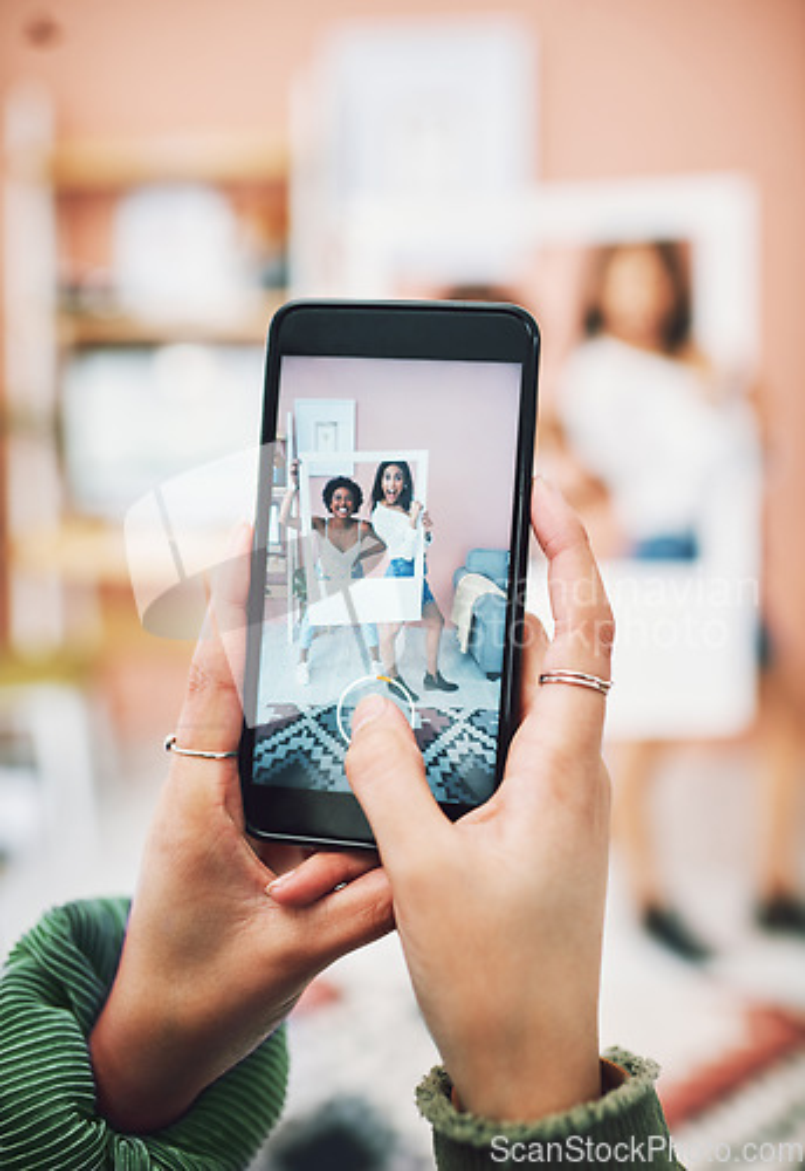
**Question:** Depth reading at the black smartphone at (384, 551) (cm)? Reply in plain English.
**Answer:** 38.3 centimeters, roughly.

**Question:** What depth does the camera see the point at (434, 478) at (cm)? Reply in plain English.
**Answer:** Roughly 38.5 centimeters from the viewpoint.

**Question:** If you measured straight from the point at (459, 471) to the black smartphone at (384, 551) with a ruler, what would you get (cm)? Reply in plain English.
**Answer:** Just about 2.9 centimeters.

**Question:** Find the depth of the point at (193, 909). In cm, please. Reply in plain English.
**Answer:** I'd estimate 37.5 centimeters.

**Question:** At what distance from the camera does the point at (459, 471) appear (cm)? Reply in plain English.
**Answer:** 38.8 centimeters, roughly.

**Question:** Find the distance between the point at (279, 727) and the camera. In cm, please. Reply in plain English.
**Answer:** I'd say 39.8 centimeters.

